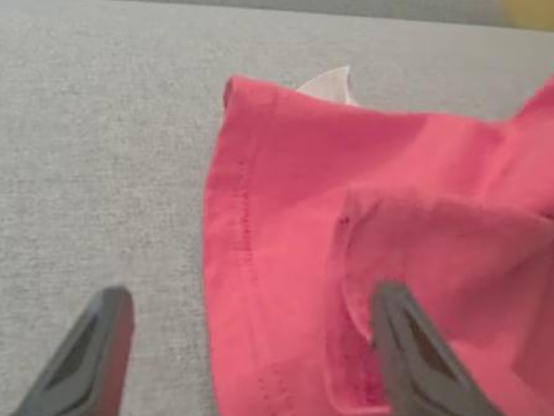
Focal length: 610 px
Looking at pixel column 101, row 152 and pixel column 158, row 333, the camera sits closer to pixel column 158, row 333.
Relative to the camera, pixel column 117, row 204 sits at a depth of twenty-one centimetres.
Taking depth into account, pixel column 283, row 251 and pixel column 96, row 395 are twelve centimetres apart.
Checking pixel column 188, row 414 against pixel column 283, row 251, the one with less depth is pixel column 188, row 414.
